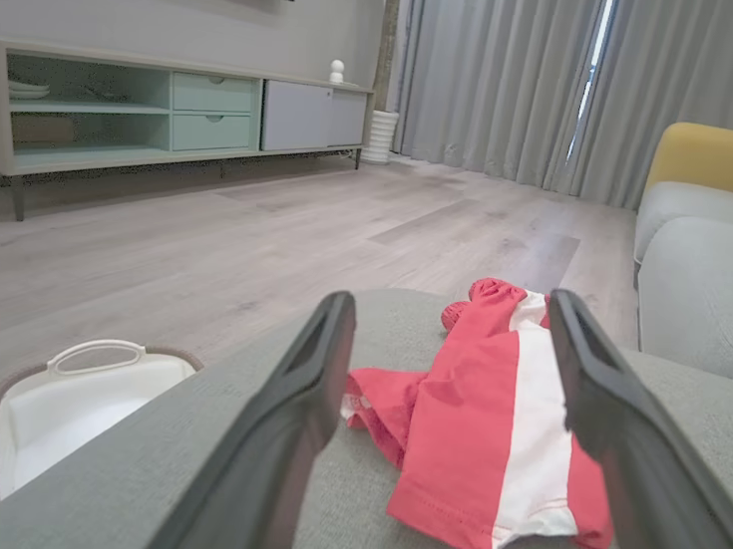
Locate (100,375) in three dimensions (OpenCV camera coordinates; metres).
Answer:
(-0.375, 0.144, 0.761)

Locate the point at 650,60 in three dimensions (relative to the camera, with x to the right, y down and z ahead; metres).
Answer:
(1.940, -1.482, 3.037)

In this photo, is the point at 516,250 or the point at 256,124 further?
the point at 256,124

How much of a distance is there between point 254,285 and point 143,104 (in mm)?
980

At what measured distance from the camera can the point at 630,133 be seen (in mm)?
3207

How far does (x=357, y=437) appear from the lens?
305 mm

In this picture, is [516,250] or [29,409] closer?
[29,409]

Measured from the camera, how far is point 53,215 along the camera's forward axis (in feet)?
5.57

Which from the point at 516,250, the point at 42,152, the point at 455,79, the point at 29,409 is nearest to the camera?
the point at 29,409

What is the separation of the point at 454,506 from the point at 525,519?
0.114 feet

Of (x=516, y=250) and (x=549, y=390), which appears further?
(x=516, y=250)

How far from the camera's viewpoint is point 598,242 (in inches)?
90.54

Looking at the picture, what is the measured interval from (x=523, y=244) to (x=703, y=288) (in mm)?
1298

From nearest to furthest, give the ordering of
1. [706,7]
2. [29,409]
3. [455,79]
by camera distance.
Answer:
[29,409] → [706,7] → [455,79]

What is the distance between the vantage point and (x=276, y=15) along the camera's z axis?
264.6 cm

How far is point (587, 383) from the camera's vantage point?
0.08 m

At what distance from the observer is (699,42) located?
2.87 meters

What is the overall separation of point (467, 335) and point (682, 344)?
53.7 cm

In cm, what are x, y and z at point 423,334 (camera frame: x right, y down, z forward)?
(5.3, 5.5, 44.3)

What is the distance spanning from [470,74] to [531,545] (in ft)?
12.77

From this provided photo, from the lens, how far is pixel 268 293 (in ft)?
4.43

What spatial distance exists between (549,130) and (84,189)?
2.94m

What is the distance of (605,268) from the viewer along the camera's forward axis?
1937mm
